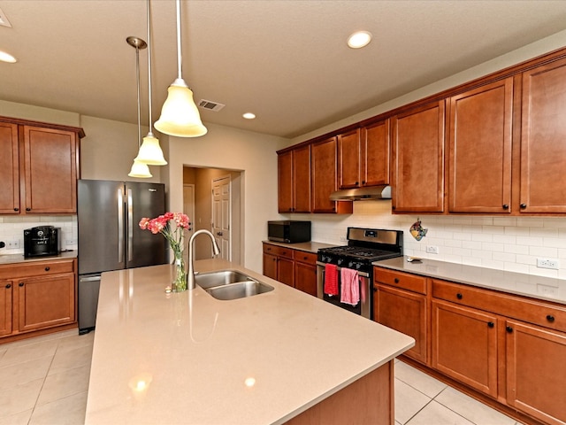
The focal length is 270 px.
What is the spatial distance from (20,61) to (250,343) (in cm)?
301

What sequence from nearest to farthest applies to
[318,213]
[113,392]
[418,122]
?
[113,392]
[418,122]
[318,213]

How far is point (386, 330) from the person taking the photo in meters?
1.28

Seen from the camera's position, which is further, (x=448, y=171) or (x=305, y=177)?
(x=305, y=177)

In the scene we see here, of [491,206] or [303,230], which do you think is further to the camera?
[303,230]

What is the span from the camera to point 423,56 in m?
2.26

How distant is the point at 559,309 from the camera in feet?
5.27

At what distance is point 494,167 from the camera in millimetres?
2117

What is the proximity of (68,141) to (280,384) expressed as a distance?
12.3 feet

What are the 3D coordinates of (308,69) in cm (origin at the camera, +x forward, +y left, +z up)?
(246, -23, 129)

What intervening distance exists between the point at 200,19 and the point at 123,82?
1.37 m

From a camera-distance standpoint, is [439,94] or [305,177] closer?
[439,94]

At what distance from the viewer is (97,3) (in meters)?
1.68

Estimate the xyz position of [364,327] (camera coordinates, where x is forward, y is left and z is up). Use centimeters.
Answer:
(131, -39, -55)

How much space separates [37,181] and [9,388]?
2.07 metres

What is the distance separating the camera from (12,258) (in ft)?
9.82

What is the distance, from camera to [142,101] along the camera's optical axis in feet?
10.5

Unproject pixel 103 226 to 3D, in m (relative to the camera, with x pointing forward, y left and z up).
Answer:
(3.23, 2.14, -0.16)

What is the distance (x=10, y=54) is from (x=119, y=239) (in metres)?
1.97

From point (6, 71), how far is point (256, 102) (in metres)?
2.31

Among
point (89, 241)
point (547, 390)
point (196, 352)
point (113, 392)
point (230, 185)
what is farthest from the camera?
point (230, 185)

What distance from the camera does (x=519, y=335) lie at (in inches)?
69.6

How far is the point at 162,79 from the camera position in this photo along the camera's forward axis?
2621mm
